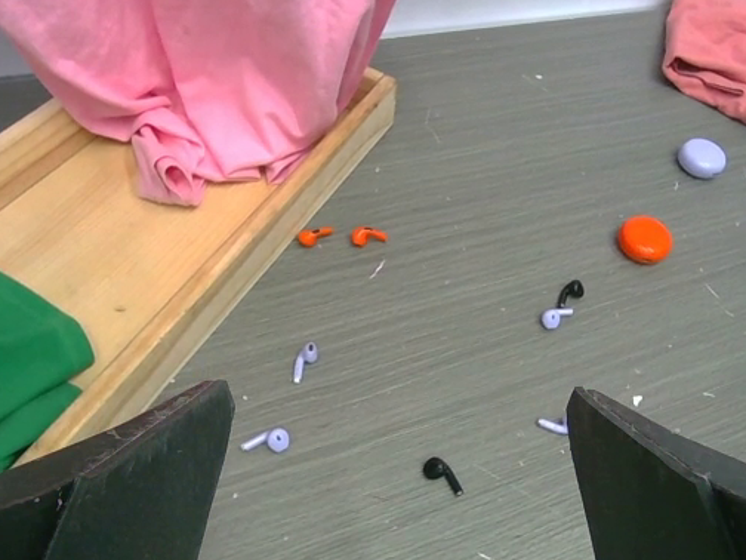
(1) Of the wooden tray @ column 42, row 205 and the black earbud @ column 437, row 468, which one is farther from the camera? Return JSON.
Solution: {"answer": "wooden tray"}
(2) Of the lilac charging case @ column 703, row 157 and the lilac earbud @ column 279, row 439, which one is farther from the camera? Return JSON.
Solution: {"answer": "lilac charging case"}
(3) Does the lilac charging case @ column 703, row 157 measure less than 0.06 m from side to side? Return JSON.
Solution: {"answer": true}
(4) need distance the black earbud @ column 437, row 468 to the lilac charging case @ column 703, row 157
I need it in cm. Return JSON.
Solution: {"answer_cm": 45.0}
